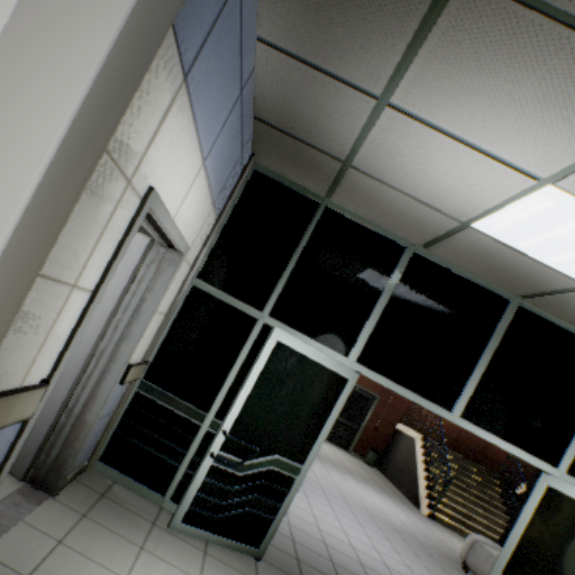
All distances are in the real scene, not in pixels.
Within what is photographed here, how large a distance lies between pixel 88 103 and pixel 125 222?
906 mm

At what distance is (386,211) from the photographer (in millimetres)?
4484

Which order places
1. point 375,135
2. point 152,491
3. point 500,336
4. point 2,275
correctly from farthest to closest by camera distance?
point 500,336
point 152,491
point 375,135
point 2,275

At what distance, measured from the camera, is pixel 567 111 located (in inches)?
95.5

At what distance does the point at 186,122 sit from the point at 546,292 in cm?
348

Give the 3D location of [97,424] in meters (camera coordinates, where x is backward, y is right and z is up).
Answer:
(-3.89, -1.58, -1.13)

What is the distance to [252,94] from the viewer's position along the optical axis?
11.7 feet

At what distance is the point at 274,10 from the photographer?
2663 millimetres

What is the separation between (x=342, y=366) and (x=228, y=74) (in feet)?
9.16

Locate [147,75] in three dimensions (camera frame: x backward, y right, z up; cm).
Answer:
(-180, -51, 75)

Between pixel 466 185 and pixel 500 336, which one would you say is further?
pixel 500 336

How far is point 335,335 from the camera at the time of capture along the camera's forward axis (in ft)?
15.7

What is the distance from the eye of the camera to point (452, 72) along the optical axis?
2.52 metres

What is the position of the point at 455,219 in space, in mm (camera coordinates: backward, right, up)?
(-4025, 1236, 494)

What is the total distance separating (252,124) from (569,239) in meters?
2.36

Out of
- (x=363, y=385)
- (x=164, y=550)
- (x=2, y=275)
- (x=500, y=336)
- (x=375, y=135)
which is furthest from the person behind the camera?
(x=363, y=385)

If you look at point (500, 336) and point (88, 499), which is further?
point (500, 336)

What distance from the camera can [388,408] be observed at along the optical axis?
17.8 meters

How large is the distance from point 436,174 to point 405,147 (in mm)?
301

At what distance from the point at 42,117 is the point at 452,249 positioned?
3829mm

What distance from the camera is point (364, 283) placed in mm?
4864

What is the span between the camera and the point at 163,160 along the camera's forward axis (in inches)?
94.2

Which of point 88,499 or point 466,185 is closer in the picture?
point 466,185
